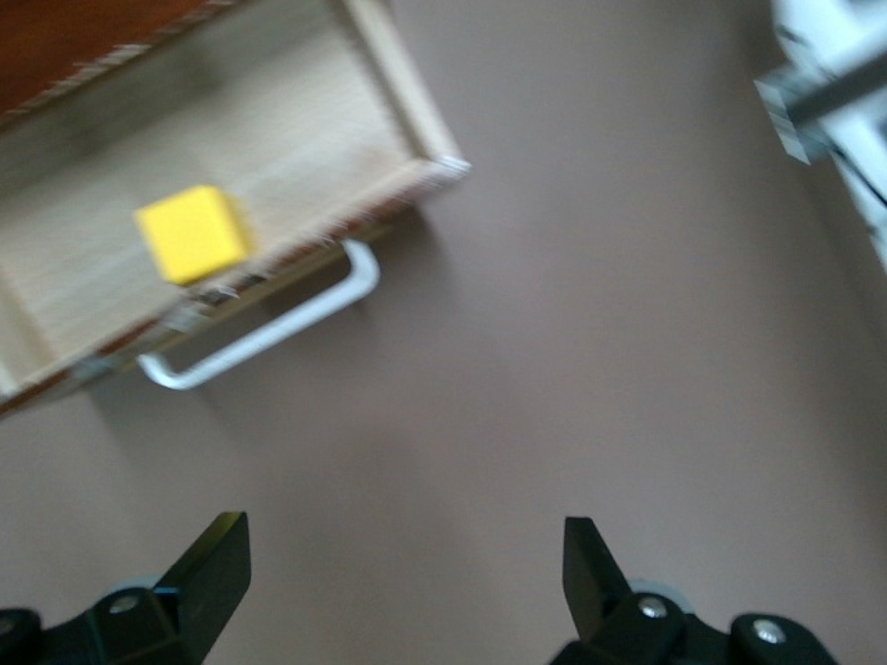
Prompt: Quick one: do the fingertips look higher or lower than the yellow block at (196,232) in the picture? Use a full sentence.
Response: The fingertips are lower in the picture.

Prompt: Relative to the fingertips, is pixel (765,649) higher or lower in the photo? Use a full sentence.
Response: In the photo, pixel (765,649) appears lower than the fingertips.

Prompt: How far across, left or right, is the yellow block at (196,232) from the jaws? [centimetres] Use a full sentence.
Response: The lateral offset of the yellow block at (196,232) from the gripper fingertips is 14.4 centimetres to the left.

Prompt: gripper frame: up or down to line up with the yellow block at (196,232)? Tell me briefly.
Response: Move up.

